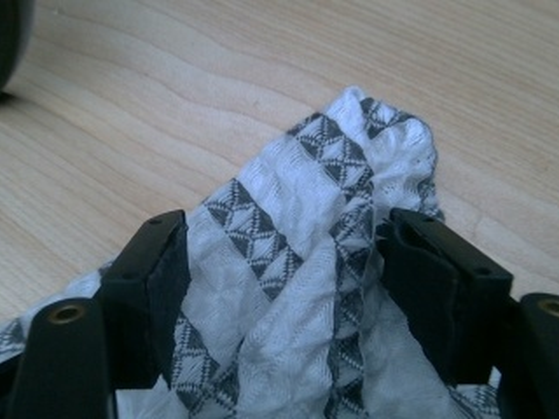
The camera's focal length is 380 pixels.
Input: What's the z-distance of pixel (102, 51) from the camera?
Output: 142 mm
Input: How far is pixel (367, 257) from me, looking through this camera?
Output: 84 mm
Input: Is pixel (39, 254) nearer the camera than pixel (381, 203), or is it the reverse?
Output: pixel (381, 203)
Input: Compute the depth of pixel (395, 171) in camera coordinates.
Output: 104 mm
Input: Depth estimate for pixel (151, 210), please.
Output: 123 mm
